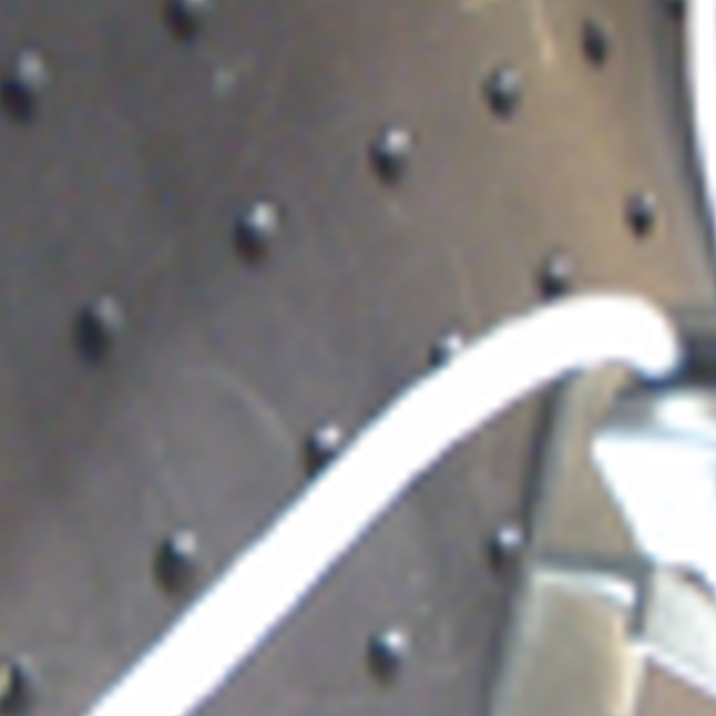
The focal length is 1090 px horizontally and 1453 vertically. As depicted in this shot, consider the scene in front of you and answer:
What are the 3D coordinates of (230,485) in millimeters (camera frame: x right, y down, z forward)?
(-18, 13, 152)

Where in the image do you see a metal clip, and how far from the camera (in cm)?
(608, 669), 18.6 cm

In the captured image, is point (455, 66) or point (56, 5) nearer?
point (56, 5)

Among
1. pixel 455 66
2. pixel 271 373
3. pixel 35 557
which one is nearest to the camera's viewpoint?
pixel 35 557

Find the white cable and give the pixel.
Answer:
[240, 629]

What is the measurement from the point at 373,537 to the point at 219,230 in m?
0.042

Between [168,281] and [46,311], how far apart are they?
0.018 m

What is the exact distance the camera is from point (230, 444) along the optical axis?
0.499 ft

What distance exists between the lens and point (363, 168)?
168 millimetres

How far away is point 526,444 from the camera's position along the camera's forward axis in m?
0.183

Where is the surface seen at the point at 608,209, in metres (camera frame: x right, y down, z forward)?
(0.046, -0.021, 0.197)

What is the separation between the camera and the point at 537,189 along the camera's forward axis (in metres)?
0.187

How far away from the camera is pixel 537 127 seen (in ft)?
0.618

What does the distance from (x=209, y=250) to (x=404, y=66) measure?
42 mm

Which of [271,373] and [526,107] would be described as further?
[526,107]

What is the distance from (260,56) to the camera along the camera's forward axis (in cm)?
15.8

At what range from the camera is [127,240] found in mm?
146

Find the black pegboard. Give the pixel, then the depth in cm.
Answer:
(97,138), 14.4 cm

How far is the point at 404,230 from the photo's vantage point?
171 millimetres
